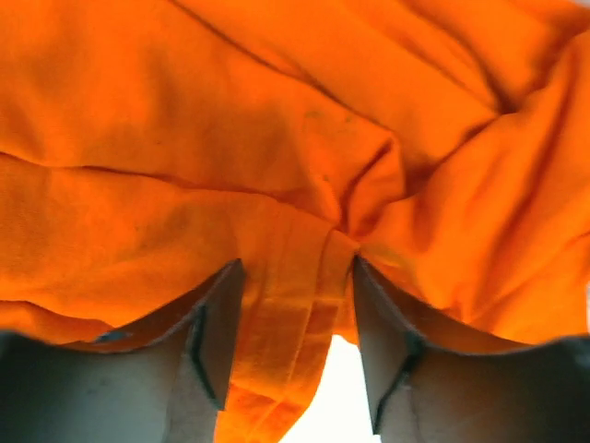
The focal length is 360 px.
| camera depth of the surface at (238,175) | 13.3 cm. |
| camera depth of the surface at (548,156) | 12.6 cm. |
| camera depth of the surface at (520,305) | 13.6 cm. |
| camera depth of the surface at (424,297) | 14.7 cm. |
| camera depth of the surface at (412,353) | 6.8 cm. |
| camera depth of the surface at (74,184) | 11.6 cm. |
